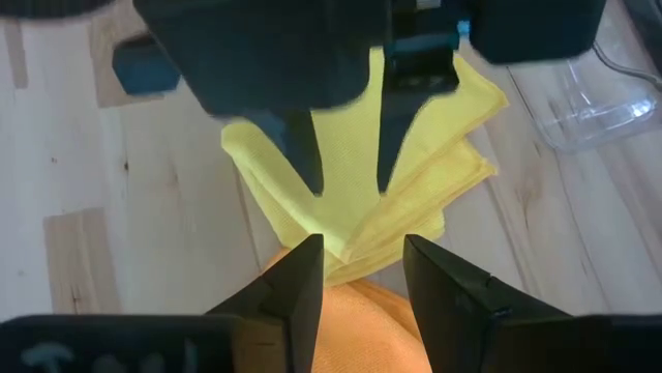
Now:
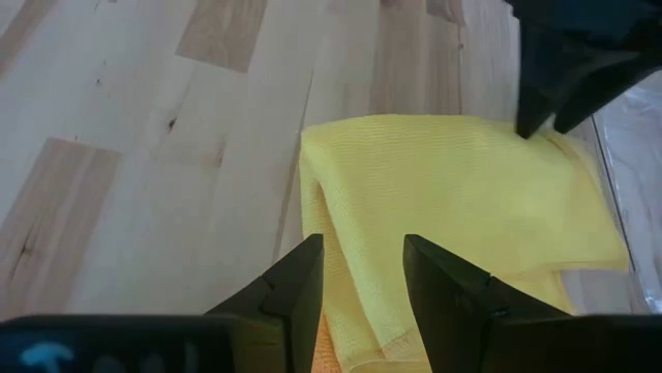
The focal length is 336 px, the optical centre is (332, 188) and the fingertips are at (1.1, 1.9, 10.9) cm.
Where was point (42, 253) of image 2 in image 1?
[88, 297]
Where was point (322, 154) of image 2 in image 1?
[241, 149]
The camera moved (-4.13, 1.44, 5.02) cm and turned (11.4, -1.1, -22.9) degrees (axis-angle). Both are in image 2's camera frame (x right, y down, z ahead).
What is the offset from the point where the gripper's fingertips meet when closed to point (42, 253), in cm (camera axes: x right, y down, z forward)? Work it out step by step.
Same point in image 1: (88, 297)
Lens distortion: small
Corrected for the turn = (88, 297) rotated by (-11.4, 1.1, 22.9) degrees = (47, 261)
Shift in y = 261 - 253 = 8 px, too small to triangulate
Depth by eye ≈ 16.1 cm
Right of the camera ≈ -14.1 cm
Down from the camera ≈ 3.1 cm
Offset = (right, down, depth) - fingertips = (-14.1, 3.1, 16.1) - (1.1, 1.9, 10.9) = (-15.2, 1.2, 5.2) cm
If I closed now, would that point be between the fingertips? no
